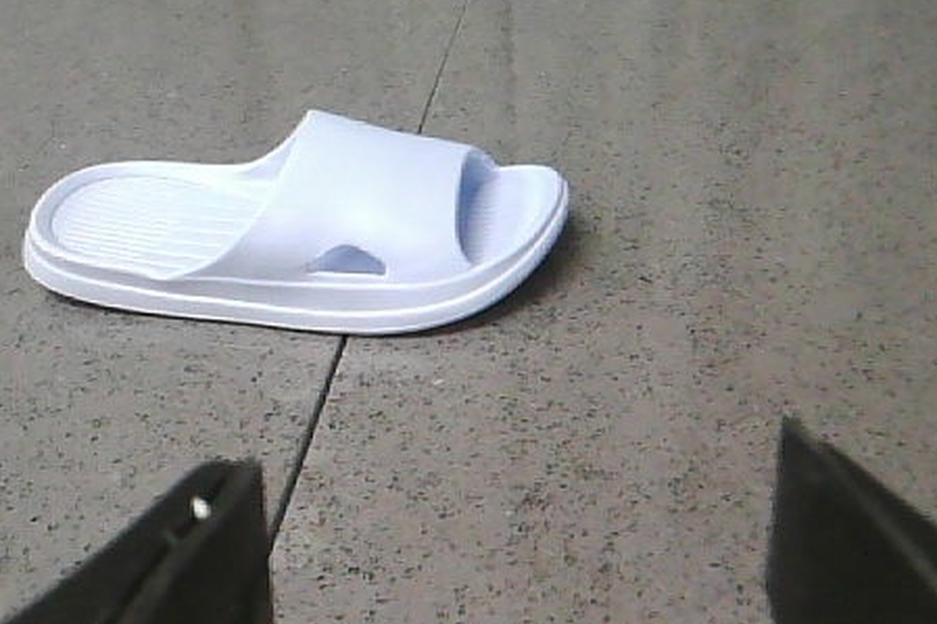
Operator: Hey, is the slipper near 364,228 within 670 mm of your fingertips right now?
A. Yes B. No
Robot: A
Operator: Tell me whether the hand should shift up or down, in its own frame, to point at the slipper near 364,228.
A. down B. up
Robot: A
